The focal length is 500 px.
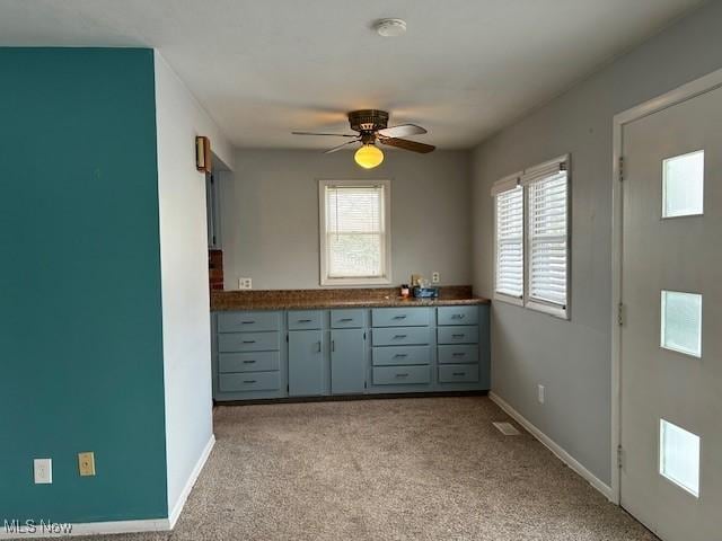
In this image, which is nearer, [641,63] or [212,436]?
[641,63]

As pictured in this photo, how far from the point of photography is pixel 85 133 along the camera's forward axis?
244cm

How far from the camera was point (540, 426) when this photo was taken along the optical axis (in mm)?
3635

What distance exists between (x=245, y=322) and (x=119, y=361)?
208cm

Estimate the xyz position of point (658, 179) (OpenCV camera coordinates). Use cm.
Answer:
(138, -42, 232)

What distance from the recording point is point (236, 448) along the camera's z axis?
11.8ft

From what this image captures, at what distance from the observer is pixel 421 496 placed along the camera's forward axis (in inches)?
111

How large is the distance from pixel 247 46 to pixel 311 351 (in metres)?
2.85

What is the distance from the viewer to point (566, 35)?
2369 millimetres

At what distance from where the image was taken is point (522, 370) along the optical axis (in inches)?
156

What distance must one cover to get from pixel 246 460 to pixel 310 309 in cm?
156

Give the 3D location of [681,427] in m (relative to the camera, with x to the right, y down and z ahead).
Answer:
(1.42, 0.70, 2.21)

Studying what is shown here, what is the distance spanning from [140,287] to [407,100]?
2.11 metres

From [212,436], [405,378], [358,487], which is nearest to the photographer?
[358,487]

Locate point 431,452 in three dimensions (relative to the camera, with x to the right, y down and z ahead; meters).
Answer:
(0.49, 1.26, 3.45)

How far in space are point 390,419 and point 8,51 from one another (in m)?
3.47

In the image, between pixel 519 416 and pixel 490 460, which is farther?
pixel 519 416

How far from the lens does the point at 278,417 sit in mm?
4266

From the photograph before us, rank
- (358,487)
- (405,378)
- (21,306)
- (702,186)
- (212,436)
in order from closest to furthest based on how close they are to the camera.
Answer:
(702,186), (21,306), (358,487), (212,436), (405,378)

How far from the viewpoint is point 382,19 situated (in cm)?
217

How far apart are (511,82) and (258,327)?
292 cm

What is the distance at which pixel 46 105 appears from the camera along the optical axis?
95.4 inches
